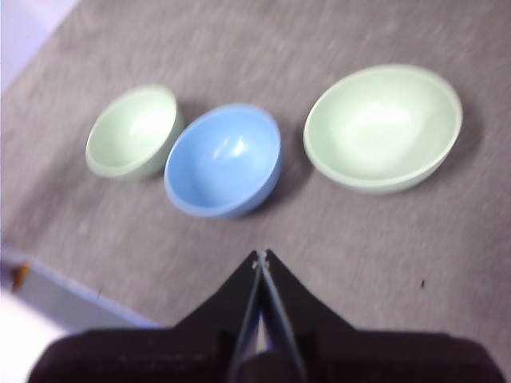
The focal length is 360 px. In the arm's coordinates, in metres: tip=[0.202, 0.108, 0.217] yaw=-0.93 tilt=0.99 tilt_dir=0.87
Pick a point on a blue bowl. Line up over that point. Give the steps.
Blue bowl: pixel (225, 159)
Going straight down, the gripper lands at: (342, 355)
Offset right in the image: about -0.114 m
Offset up in the image: about 0.221 m
Image right, in the arm's axes = (cos(yaw), sin(yaw)) = (cos(-0.93), sin(-0.93)) = (0.598, -0.802)
Image up, in the arm's axes = (-sin(yaw), cos(yaw)) = (0.802, 0.598)
Move = offset right * image right + offset up * image up = -0.114 * (0.598, -0.802) + 0.221 * (0.802, 0.598) = (0.109, 0.224) m
New position = tip + move = (0.202, 0.108) + (0.109, 0.224) = (0.311, 0.332) m
Distance to move = sqrt(0.109^2 + 0.224^2) = 0.249 m
Lined up already (within 0.02 m)? 0.249 >= 0.02, so no
